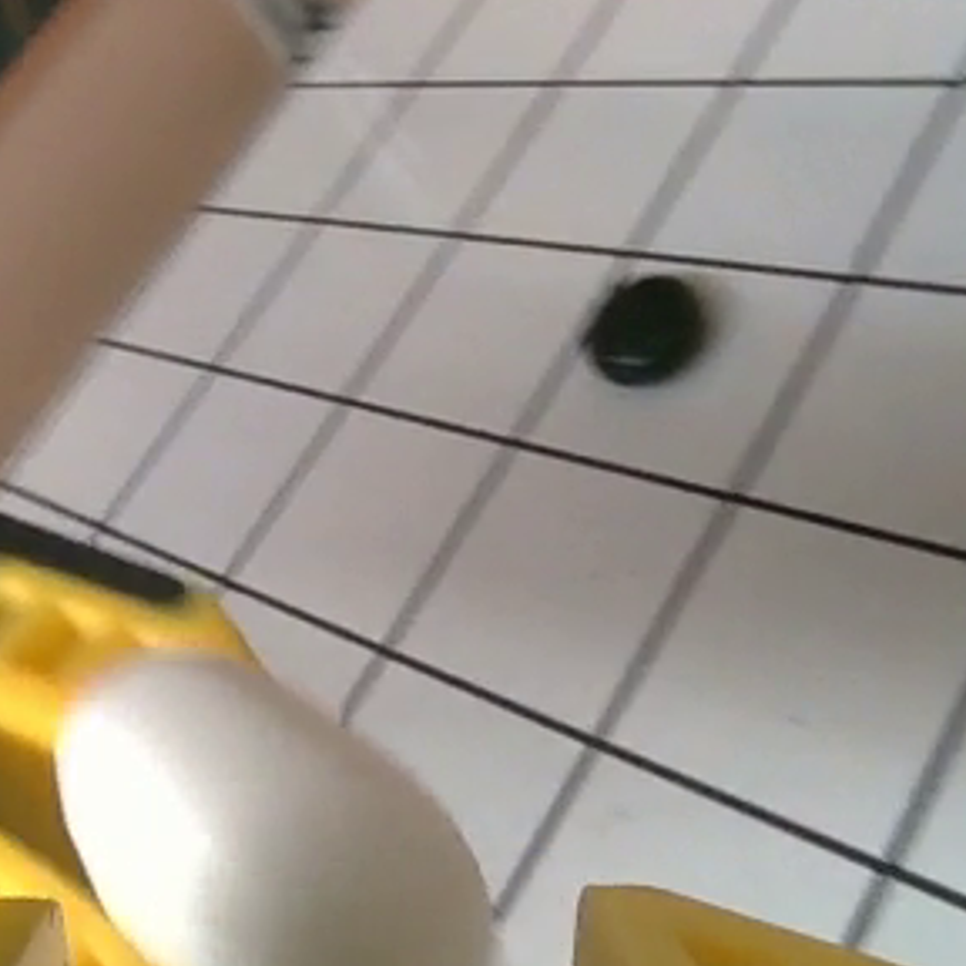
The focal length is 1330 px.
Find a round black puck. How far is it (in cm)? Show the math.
Pixel: (645, 333)
Edge pixels: (588, 330), (706, 330)
Size in the image = 706 - 588 = 118 px
Physical size ≈ 4.5 cm
Depth = focal length × physical size / size in the image = 1330 × 4.5 / 118 = 50.7 cm
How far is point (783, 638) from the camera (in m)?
0.422
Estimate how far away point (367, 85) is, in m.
0.761
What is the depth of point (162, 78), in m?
0.846
